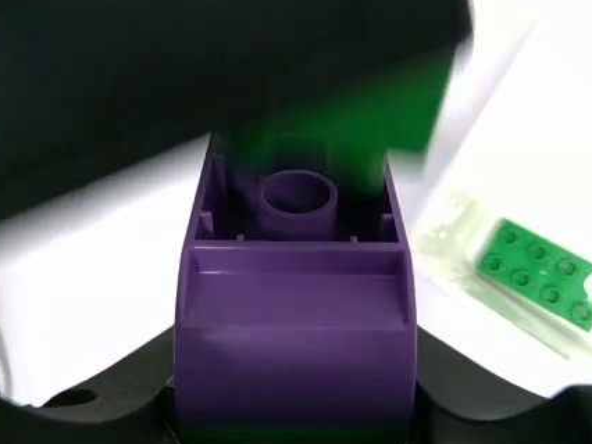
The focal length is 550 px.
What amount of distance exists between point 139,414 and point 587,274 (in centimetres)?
26.7

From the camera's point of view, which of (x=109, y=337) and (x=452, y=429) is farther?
(x=109, y=337)

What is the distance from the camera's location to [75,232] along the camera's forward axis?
0.424 metres

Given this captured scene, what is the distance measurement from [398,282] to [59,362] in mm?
406

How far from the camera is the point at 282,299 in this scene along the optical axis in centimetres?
7.5

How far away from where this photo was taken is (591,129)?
0.931 ft

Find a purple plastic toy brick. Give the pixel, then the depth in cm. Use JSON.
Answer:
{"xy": [295, 319], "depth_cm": 7.2}

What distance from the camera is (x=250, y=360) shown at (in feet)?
0.236

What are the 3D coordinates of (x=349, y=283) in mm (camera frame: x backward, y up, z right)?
(-77, -9, 8)

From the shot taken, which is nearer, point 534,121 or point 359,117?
point 359,117

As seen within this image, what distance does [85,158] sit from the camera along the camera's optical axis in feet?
0.191

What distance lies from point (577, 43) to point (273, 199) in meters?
0.222

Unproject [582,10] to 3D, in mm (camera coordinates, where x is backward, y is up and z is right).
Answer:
(-224, 89, 120)

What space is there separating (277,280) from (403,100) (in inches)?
1.19

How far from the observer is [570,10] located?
0.217 m

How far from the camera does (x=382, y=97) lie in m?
0.072

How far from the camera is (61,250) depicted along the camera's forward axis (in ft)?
1.404

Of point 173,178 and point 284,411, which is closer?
point 284,411
